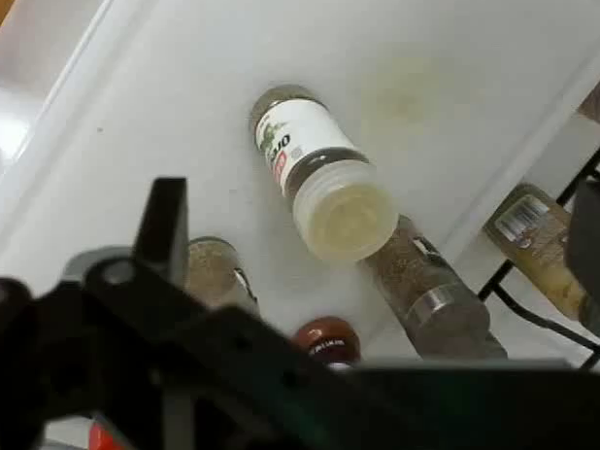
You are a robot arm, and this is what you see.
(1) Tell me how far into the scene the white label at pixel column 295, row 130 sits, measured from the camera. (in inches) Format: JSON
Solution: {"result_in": 13.9}
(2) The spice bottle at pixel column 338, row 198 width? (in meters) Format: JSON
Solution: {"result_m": 0.041}
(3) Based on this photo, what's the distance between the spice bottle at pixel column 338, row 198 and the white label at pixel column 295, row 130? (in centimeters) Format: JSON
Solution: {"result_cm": 5.6}
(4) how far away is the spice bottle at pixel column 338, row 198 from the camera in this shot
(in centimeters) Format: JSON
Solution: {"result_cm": 30.8}
